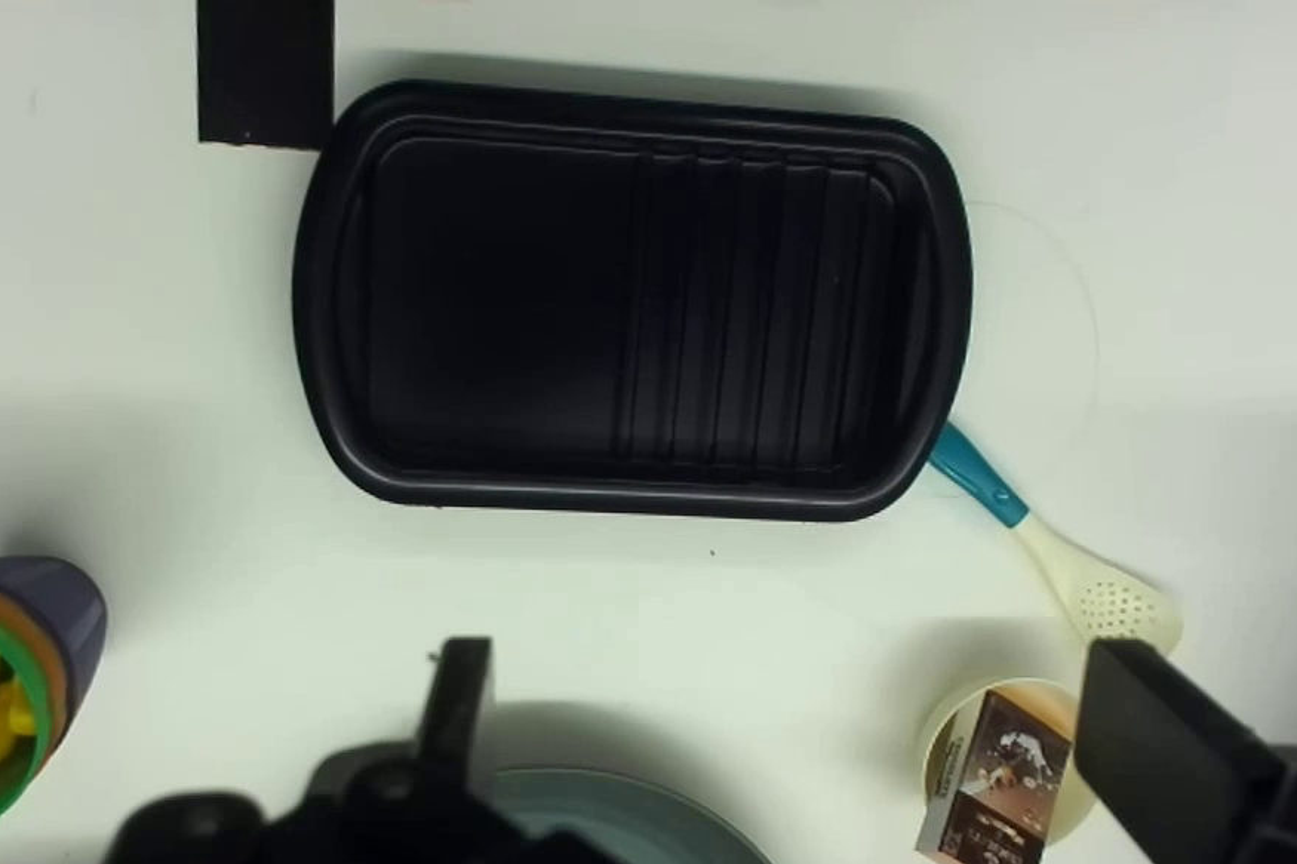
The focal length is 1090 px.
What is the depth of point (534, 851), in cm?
9.7
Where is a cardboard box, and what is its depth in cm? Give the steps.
Pixel: (1005, 750)
Endpoints: (938, 772), (1054, 804)
Apparent size = sqrt((1054 - 938)^2 + (804 - 772)^2) = 120 px
Physical size ≈ 5.1 cm
Depth = focal length * physical size / apparent size = 1090 * 5.1 / 120 = 46.3 cm
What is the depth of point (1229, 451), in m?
0.479
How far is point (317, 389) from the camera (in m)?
0.412
